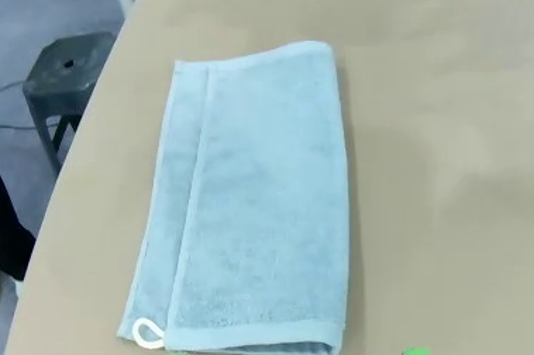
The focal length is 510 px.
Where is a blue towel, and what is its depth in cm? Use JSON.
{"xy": [244, 257], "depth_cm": 43.8}
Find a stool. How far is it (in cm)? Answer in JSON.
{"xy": [59, 85], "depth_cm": 127.9}
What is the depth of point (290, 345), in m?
0.398
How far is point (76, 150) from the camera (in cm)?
52.0
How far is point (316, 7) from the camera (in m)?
0.630
